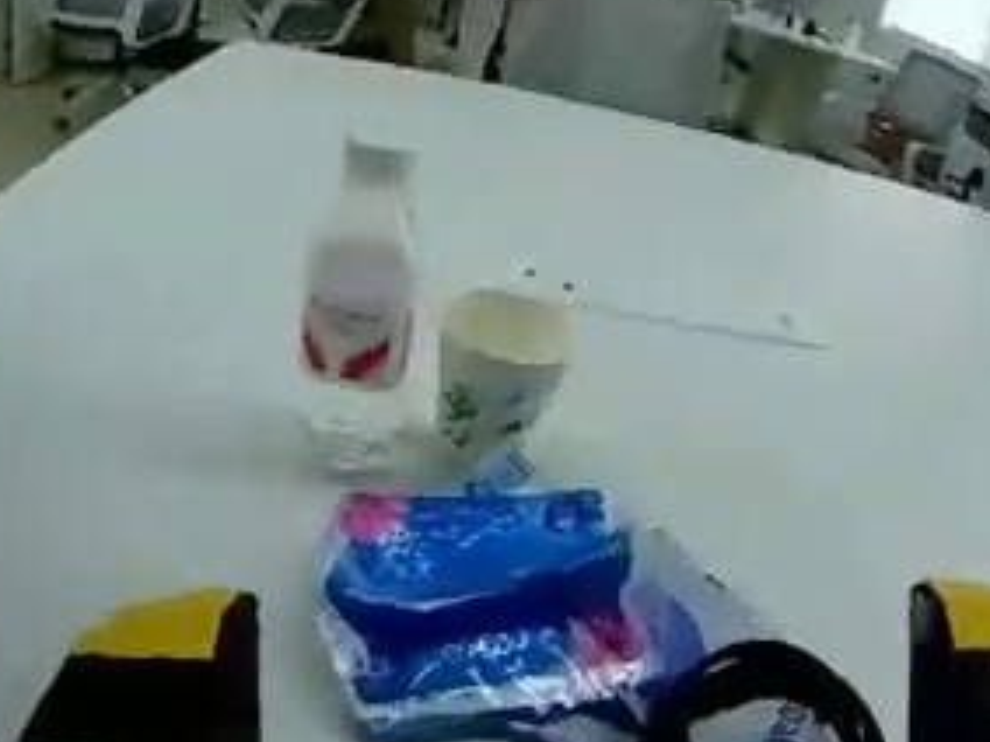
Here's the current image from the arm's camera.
Pushing the blue plastic packet at (474, 607) to the thin white strip at (669, 316) moves it, in depth from the camera, farther
Compared with the blue plastic packet at (474, 607), the thin white strip at (669, 316) sits to the right in the photo.
In the image, the thin white strip at (669, 316) is, relative to the paper cup at (498, 372), on the right.
the on-screen vertical direction for getting the blue plastic packet at (474, 607) to the thin white strip at (669, 316) is up
Pushing the thin white strip at (669, 316) to the paper cup at (498, 372) moves it, in depth from the camera, closer
For the blue plastic packet at (474, 607) versus the paper cup at (498, 372) in the camera frame, the vertical direction is down.
